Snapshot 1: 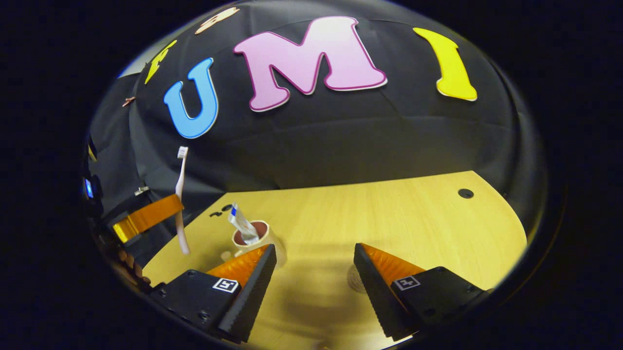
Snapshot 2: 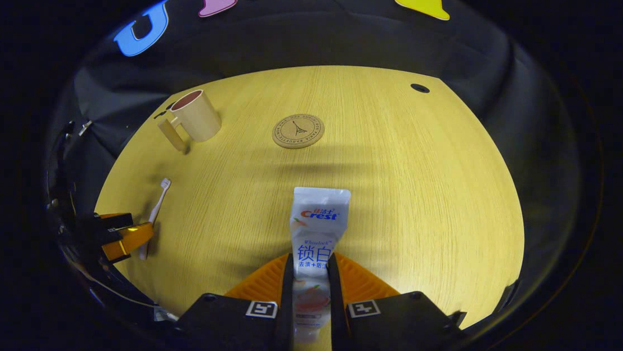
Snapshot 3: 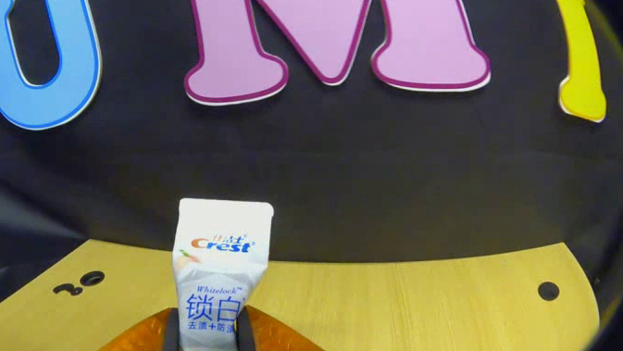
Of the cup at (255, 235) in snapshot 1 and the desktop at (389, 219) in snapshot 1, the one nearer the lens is the cup.
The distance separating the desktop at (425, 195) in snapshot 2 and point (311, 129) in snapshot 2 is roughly 0.23 m.
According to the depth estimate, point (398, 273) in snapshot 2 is 0.17 m from the camera.
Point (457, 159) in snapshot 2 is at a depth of 0.24 m.
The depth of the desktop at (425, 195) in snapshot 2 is 0.22 m.
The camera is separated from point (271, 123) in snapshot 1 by 0.40 m.
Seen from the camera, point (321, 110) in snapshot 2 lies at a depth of 0.36 m.
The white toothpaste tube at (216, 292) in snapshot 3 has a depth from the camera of 0.11 m.
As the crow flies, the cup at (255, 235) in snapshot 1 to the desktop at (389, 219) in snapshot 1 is 0.30 m.
